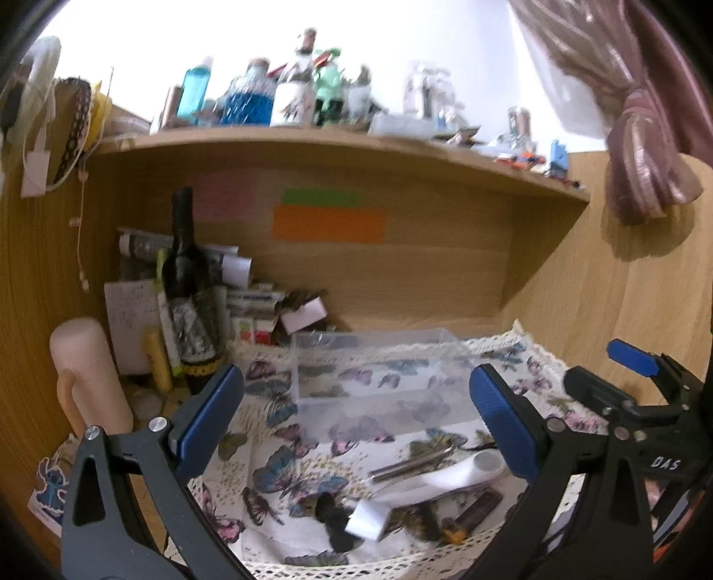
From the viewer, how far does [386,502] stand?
192 millimetres

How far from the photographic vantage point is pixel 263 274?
1.592 ft

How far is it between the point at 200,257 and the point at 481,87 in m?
0.675

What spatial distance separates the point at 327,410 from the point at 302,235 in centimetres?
31.6

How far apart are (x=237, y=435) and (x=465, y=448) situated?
28.1 centimetres

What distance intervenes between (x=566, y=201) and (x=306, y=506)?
61.5 centimetres

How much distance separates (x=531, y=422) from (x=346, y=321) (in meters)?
0.487

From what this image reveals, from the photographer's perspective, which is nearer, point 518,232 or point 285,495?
point 285,495

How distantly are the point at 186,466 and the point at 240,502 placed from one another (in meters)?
0.203

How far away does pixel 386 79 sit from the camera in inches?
17.18

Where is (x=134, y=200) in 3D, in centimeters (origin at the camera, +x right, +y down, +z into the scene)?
(-38.7, -15.3, 34.1)

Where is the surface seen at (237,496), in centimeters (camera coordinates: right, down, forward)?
(-11.2, 19.8, 18.5)

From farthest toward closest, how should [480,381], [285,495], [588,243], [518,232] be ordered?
1. [518,232]
2. [588,243]
3. [285,495]
4. [480,381]

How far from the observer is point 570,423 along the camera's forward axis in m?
0.279

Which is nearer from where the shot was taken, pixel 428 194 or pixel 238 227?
pixel 238 227

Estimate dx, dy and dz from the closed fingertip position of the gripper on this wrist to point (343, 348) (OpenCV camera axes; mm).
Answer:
(-21, 64, 310)

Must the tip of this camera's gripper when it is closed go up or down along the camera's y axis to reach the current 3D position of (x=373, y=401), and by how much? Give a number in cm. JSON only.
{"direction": "down", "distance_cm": 8.7}

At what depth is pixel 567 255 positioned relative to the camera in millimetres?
402

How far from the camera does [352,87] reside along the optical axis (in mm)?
327

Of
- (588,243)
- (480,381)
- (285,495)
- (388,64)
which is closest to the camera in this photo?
(480,381)

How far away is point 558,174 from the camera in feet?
1.219

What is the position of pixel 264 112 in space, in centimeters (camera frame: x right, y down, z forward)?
(-10.7, -20.4, 25.9)

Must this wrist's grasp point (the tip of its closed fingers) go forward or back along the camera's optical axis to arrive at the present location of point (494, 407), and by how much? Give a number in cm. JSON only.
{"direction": "back", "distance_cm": 4.6}

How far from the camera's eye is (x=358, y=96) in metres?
0.332

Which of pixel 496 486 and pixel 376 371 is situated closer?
pixel 496 486

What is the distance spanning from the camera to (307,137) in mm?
242

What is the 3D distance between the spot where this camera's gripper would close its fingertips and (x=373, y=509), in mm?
158
